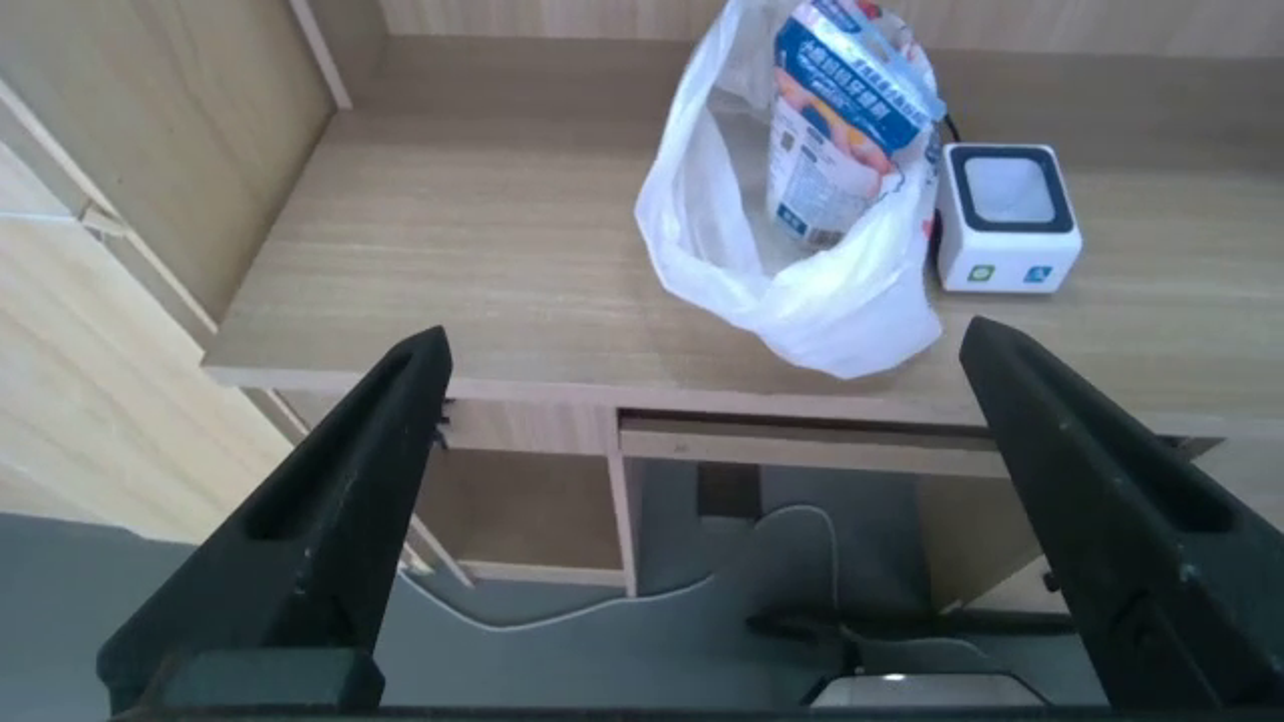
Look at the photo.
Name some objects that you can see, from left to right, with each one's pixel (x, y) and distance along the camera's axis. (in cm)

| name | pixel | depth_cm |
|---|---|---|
| white plastic bag | [857, 307] | 43.8 |
| white square electronic device | [1010, 225] | 50.6 |

